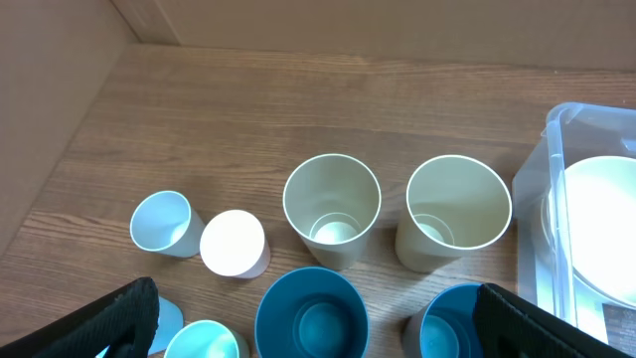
For alignment with the container at (590, 130), would you move the gripper left or right?
Answer:
right
How close are the fingertips to the blue bowl at (312, 317), distance-wise (centimeters)?
Answer:
32.6 centimeters
What's the approach distance from the fingertips to the container at (590, 130) (centimeters)?
Answer:
28.2 centimeters
